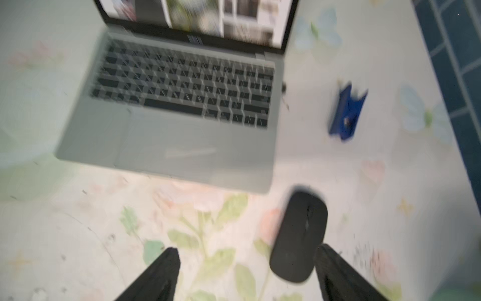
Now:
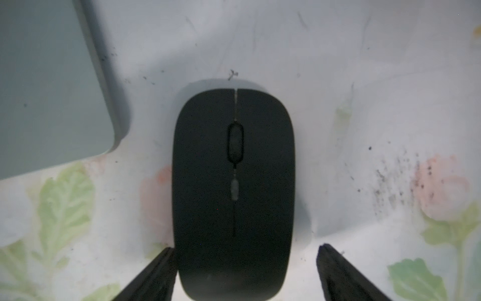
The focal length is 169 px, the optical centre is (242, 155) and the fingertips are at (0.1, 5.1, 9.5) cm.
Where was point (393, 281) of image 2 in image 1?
out of view
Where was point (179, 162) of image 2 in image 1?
[287, 209]
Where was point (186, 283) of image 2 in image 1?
[273, 257]
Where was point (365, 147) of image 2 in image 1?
[352, 234]
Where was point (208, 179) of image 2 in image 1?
[295, 220]
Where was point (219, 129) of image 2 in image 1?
[305, 205]
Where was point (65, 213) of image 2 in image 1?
[232, 209]
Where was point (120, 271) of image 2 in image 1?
[239, 242]
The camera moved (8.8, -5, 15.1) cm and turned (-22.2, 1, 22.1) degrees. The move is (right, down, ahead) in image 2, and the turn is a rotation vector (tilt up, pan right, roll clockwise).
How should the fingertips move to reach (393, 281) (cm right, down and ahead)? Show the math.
Same point in image 1: out of view, so can't triangulate
Estimated depth ≈ 10.8 cm
Right of the camera ≈ 9.7 cm
Down from the camera ≈ 7.5 cm
From the fingertips = (right, down, depth) - fingertips = (9.7, 7.5, 10.8) - (0.1, 5.1, 9.5) = (9.6, 2.4, 1.3) cm
Is that point where the fingertips would close? no
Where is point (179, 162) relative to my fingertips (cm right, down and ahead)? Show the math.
Same point in image 1: (287, 209)
Lens distortion: small
Without the rotation = (287, 209) rotated by (22.2, -1, -22.1) degrees = (287, 124)
Shift in x = 287 - 179 = 108 px
Pixels from centre = 287 - 242 = 45 px
Depth = (focal length * move right - pixels from centre * move ahead) / shift = (169 * 8.8 - 45 * 15.1) / 108 = (1487.2 - 679.5) / 108 = 807.7 / 108 = 7.5 cm
Right of the camera = (x - centre x) * depth / focal length = (179 - 242) * 7.5 / 169 = -2.8 cm
Down from the camera = (y - centre y) * depth / focal length = (162 - 155) * 7.5 / 169 = 0.3 cm
From the fingertips = (right, down, depth) - fingertips = (-2.8, 0.3, 7.5) - (0.1, 5.1, 9.5) = (-2.9, -4.8, -2.0) cm
Is that point where the fingertips would close? no
